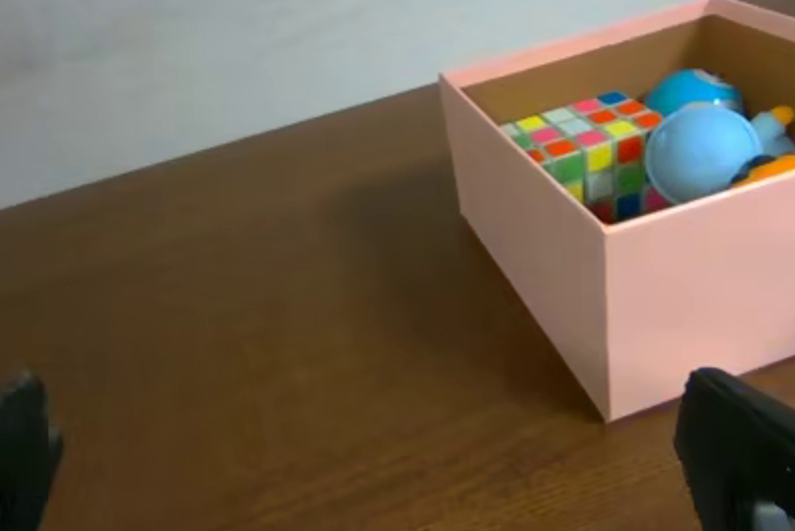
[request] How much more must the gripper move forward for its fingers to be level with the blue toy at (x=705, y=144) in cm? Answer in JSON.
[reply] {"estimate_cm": 22.9}
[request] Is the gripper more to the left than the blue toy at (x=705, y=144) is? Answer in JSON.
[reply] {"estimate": true}
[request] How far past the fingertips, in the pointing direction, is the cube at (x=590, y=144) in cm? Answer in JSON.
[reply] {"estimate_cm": 27.0}
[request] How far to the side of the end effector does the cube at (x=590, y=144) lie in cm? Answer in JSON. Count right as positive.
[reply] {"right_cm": 12.3}
